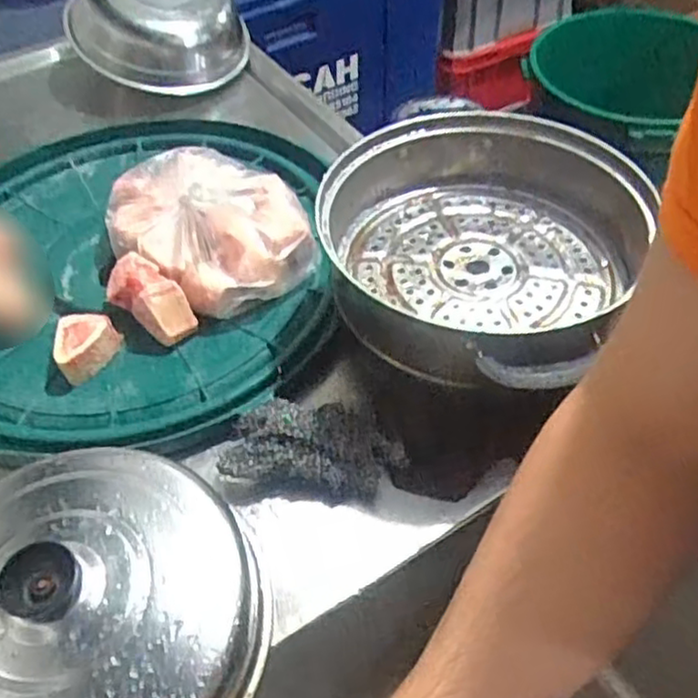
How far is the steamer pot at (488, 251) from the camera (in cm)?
55.7
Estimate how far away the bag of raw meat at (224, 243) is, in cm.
66.3
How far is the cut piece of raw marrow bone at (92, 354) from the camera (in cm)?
59.4
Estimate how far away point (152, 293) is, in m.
0.591
